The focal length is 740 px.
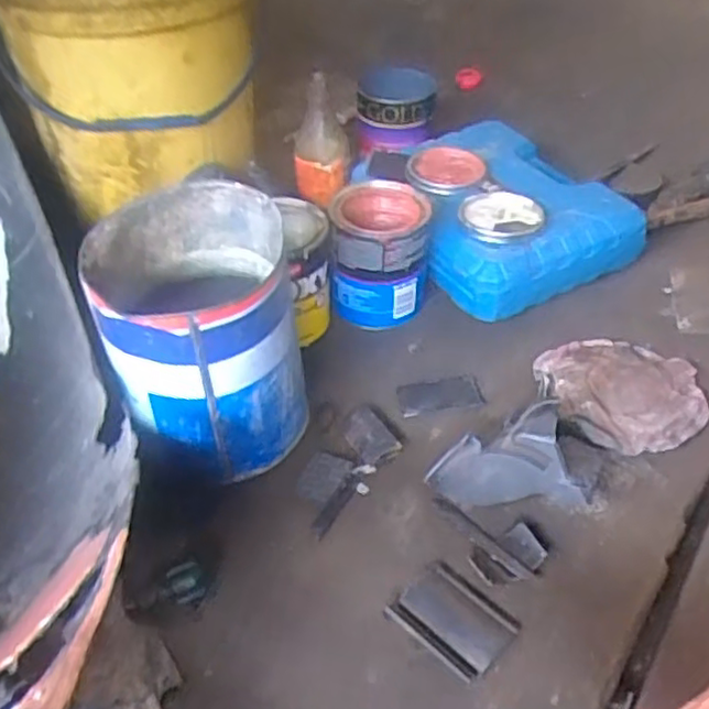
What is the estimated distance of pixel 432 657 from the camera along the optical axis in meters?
0.522

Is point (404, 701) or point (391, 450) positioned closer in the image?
point (404, 701)

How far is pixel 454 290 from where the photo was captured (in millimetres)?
776

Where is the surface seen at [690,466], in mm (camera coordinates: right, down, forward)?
(288, 96, 636)

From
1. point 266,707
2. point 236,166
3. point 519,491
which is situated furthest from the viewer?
point 236,166

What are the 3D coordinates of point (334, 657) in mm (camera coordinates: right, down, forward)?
(-15, 216, 530)

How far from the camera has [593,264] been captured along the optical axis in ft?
2.615

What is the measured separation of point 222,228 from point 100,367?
16.3cm

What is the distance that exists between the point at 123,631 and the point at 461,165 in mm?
617

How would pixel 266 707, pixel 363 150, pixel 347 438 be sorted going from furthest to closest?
pixel 363 150, pixel 347 438, pixel 266 707

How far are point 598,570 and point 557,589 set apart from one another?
0.041 m

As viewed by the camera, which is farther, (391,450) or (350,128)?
(350,128)

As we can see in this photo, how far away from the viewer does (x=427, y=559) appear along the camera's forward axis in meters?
0.578

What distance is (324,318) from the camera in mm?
755

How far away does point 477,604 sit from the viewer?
54.8 cm

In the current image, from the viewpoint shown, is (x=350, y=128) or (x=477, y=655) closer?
(x=477, y=655)

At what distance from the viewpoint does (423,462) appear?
0.647 meters

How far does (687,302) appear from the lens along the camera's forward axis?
2.626 feet

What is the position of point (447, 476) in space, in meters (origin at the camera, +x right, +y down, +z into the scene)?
(0.078, 0.102, 0.621)

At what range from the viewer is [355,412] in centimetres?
69.1

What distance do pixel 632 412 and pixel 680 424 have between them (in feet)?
0.136

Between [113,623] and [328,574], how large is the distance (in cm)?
16.0

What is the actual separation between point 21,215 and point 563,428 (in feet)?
1.880
